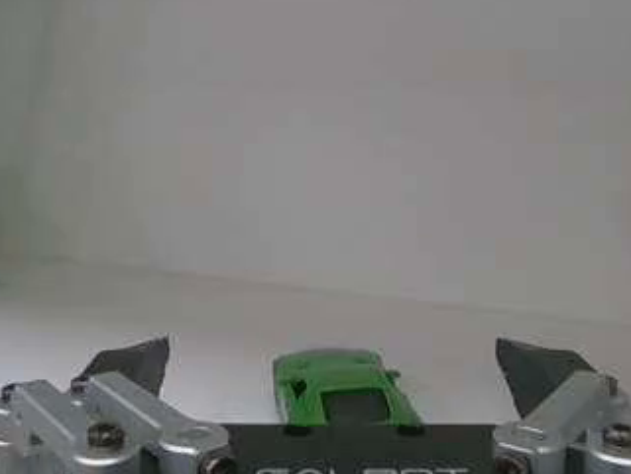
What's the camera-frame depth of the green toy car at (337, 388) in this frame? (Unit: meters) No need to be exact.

0.23

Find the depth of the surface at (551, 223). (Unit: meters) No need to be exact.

0.34

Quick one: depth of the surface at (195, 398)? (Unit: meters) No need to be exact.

0.27

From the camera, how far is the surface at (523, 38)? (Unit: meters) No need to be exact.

0.32

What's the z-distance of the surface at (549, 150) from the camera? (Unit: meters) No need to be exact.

0.33

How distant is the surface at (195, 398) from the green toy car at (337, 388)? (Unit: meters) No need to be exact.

0.07

